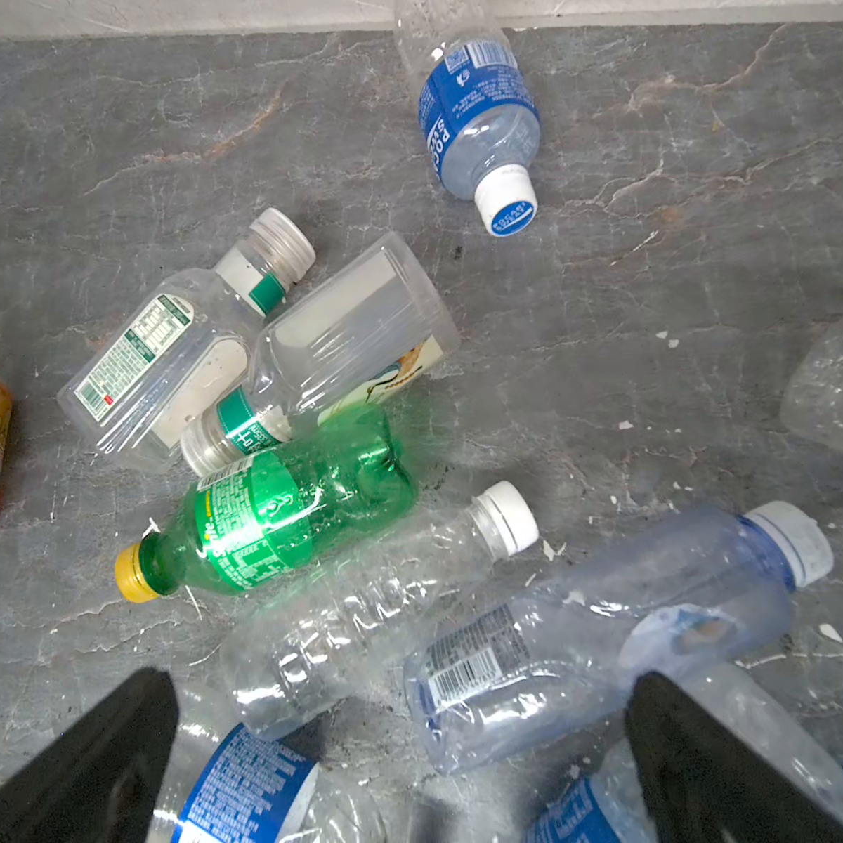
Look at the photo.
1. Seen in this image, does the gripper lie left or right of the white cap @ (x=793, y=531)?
Left.
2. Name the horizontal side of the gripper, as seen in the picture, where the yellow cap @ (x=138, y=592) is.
Left.
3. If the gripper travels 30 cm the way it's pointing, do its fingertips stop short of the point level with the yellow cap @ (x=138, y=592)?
No.
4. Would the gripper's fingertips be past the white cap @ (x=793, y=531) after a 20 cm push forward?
Yes.
